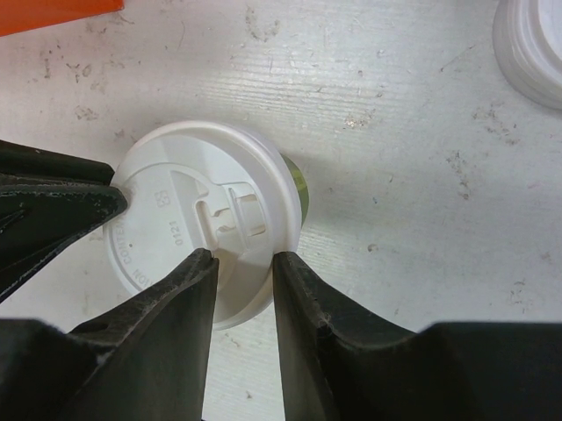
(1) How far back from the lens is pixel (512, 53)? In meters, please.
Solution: 0.191
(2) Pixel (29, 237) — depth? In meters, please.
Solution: 0.130
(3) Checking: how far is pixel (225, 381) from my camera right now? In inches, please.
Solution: 11.7
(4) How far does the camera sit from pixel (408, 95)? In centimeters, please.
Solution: 23.3
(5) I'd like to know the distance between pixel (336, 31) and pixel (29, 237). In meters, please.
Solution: 0.203
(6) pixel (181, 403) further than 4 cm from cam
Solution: Yes
